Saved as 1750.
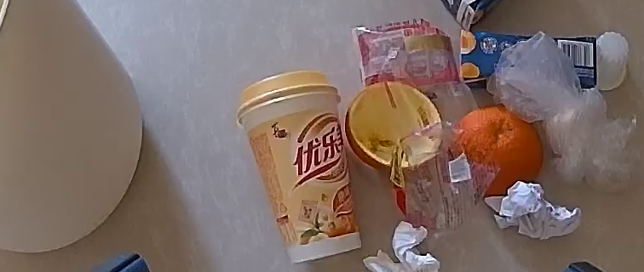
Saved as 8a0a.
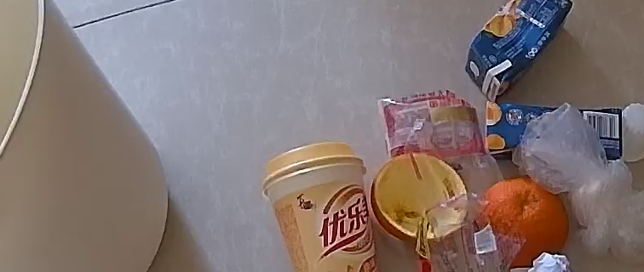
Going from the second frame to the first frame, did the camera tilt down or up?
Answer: down
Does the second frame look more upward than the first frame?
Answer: yes
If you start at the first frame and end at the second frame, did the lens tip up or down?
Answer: up
